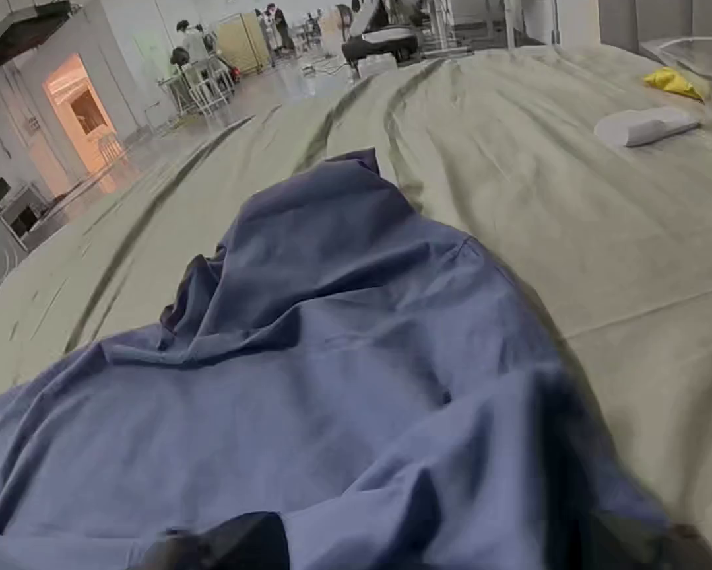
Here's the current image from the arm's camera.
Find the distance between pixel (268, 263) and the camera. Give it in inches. roughly 9.5 inches
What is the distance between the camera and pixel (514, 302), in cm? roughly 17.1 centimetres
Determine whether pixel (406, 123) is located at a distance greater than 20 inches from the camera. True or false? false
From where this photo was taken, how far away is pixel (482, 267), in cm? roughly 19.6 centimetres
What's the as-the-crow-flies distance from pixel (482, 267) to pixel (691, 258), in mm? roughly 139 millimetres
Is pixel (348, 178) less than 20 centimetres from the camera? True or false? false
